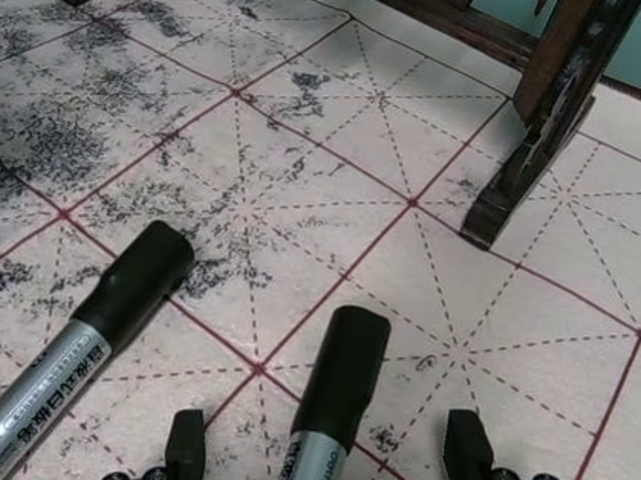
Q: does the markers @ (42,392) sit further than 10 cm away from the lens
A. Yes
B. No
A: A.
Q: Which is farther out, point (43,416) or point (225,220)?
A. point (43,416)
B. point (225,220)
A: B.
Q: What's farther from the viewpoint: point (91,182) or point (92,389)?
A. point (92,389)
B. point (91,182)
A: B.
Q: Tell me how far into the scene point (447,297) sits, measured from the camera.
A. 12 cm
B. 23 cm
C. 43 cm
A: B.
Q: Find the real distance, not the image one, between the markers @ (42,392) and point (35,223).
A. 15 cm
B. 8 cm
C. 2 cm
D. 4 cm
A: B.
